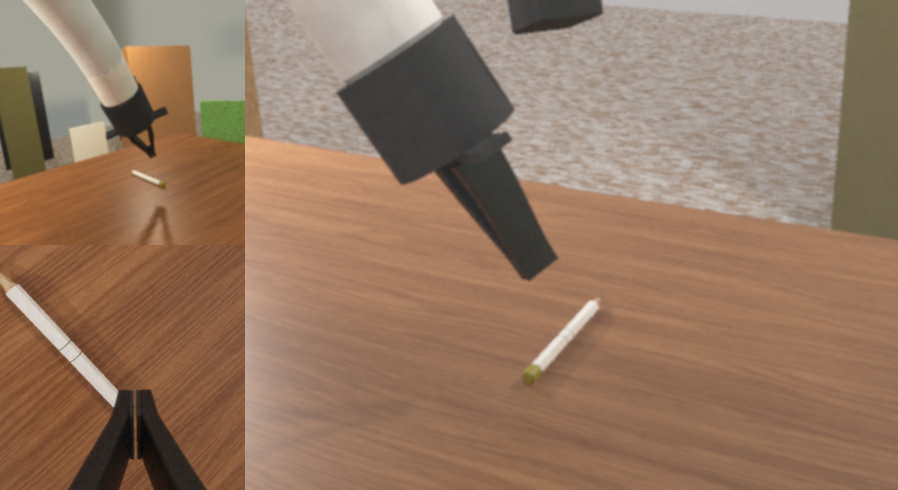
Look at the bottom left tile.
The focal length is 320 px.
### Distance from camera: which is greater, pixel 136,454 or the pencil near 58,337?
pixel 136,454

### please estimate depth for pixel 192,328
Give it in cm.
22.1

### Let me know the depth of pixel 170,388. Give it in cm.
22.1

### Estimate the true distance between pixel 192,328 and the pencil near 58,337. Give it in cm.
9.3

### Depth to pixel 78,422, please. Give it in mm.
206

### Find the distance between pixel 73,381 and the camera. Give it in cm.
20.2

